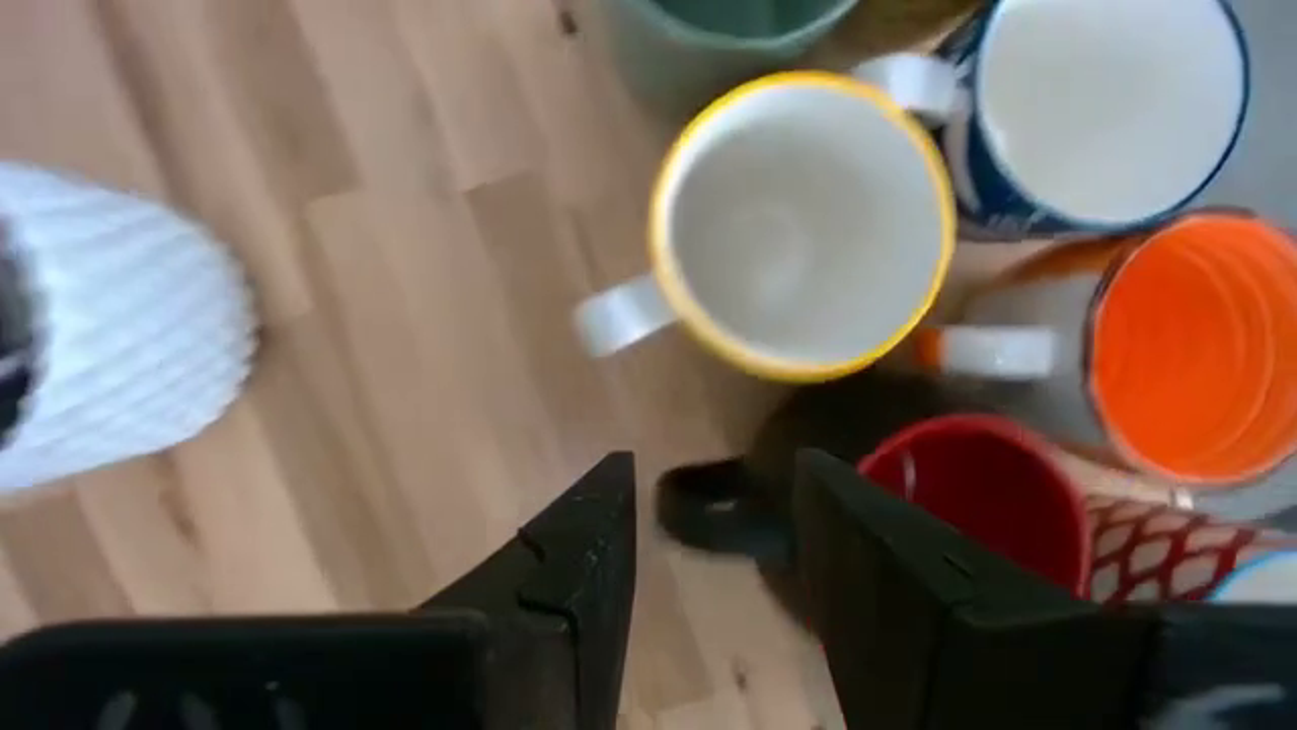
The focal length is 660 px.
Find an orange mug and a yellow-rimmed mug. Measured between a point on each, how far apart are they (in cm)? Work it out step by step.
Orange mug: at (1182, 382), depth: about 21.2 cm
Yellow-rimmed mug: at (831, 311), depth: about 20.3 cm
Offset in the image plane: about 11.9 cm
Depth offset = 21.2 - 20.3 = 0.9 cm
Straight-line distance = sqrt(offset in the image plane^2 + depth offset^2) = sqrt(11.9^2 + 0.9^2) = 11.9 cm
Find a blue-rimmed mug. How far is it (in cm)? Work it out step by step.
Location: (1079, 94)
Edges: (925, 118), (1243, 118)
Apparent size = 1243 - 925 = 318 px
Actual size: about 9.2 cm
Distance = focal length * actual size / apparent size = 660 * 9.2 / 318 = 19.1 cm
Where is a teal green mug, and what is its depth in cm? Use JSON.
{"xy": [696, 47], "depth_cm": 18.8}
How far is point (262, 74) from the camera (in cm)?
30.7
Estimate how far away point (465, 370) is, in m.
0.326
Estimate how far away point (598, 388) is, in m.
0.332
